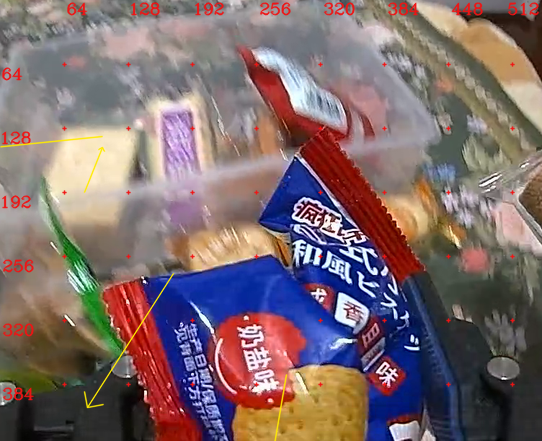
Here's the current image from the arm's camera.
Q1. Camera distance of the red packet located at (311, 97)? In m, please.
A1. 0.250

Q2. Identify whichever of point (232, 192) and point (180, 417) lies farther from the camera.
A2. point (232, 192)

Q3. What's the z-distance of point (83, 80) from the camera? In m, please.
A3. 0.302

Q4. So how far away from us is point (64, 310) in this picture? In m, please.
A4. 0.165

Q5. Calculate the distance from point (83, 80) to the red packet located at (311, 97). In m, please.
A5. 0.177

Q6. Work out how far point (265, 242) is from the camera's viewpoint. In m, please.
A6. 0.227

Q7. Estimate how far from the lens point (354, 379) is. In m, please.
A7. 0.077

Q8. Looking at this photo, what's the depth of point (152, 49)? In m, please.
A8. 0.297

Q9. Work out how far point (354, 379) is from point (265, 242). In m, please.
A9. 0.152

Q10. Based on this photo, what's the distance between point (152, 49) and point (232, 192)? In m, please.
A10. 0.152

